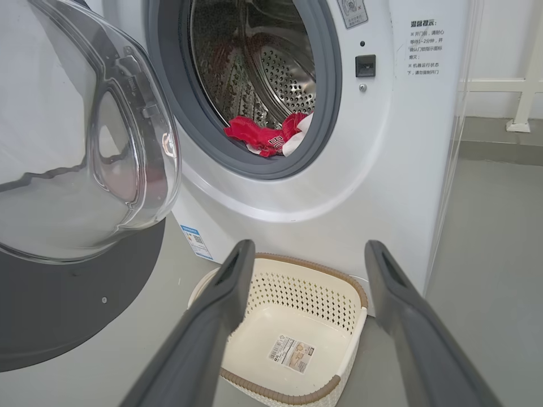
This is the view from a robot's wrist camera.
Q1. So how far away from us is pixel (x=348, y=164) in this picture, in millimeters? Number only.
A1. 363

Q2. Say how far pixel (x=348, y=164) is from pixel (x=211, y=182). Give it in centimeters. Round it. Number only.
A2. 29

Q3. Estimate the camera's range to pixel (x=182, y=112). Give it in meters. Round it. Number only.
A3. 0.49

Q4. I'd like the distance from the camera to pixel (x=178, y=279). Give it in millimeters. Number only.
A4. 745

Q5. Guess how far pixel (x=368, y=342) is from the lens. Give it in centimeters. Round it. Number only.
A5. 48

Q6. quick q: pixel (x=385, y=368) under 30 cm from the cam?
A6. no

